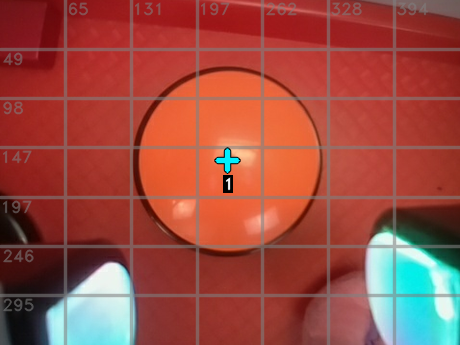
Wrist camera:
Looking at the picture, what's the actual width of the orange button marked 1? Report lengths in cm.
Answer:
7.3
